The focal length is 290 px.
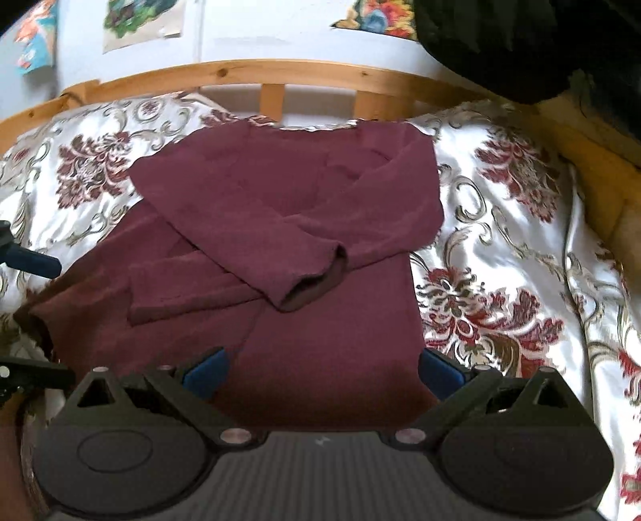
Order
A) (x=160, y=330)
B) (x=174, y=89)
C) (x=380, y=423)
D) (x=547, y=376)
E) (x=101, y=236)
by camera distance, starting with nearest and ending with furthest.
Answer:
(x=547, y=376), (x=380, y=423), (x=160, y=330), (x=101, y=236), (x=174, y=89)

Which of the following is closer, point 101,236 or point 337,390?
point 337,390

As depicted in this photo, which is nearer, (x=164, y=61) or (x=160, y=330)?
(x=160, y=330)

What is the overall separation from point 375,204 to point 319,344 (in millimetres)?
185

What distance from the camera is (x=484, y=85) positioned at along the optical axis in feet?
1.01

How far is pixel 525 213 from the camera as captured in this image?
0.31 meters

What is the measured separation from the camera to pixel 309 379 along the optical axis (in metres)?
0.19

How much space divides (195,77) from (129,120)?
0.541 feet

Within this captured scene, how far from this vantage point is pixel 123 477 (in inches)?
1.41

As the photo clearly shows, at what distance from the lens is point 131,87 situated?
465 mm

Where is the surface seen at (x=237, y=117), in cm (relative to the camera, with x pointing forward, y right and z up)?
(53.7, -18.1, 33.4)

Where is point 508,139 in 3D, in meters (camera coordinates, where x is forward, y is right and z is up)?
(0.349, 0.276, 0.208)

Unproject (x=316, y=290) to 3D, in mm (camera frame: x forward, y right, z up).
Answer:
(244, -7, -10)

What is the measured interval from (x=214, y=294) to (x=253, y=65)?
1.605ft

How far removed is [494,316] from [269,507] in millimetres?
238

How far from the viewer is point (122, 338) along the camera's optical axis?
186 millimetres

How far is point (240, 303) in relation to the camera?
0.775 ft

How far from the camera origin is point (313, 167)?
371 millimetres

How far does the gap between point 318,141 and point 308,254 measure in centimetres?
24.9

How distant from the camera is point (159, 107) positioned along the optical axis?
45.0cm

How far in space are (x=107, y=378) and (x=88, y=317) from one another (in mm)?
186

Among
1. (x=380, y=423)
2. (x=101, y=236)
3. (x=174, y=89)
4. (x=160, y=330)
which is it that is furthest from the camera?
(x=174, y=89)

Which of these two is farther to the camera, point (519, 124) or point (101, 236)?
point (519, 124)
